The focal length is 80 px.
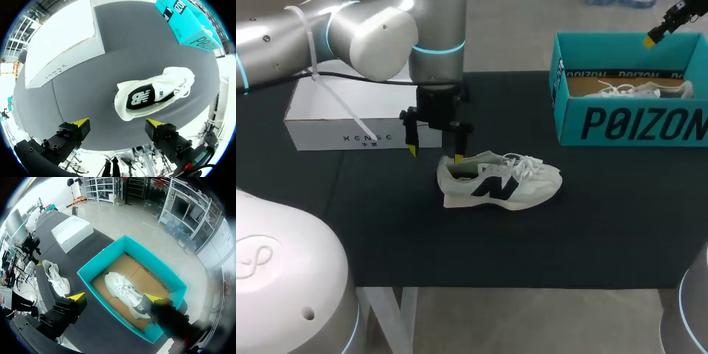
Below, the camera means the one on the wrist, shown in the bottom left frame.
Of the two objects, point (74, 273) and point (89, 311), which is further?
point (74, 273)

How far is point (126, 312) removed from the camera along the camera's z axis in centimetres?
33.7

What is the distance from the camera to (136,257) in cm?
42.6

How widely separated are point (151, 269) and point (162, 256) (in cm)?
132.4

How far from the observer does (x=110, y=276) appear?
0.36 metres

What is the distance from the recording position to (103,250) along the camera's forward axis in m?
0.32

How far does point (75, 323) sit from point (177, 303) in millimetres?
515

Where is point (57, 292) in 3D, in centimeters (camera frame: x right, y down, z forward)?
(-33.0, 14.7, 33.5)

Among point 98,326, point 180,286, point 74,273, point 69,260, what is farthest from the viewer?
point 69,260

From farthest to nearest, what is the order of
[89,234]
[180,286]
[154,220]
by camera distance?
[154,220], [89,234], [180,286]

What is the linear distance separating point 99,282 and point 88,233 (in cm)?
40.6

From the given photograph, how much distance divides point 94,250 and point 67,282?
272 millimetres

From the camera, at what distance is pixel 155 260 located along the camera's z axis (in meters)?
0.32

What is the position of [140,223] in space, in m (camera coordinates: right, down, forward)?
(0.734, -1.227, 1.905)

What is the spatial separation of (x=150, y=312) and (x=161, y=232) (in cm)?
229.6

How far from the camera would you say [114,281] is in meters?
0.33

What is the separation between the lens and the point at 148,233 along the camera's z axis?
5.610 ft

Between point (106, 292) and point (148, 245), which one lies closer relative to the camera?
point (106, 292)

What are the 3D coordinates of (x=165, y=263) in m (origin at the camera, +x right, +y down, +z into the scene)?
(1.021, -0.053, 1.343)

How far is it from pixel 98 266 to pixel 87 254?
0.598ft

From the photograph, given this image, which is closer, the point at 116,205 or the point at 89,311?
the point at 89,311

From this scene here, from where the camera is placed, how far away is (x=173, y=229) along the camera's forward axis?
1.54m

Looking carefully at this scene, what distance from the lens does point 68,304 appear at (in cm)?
6.2
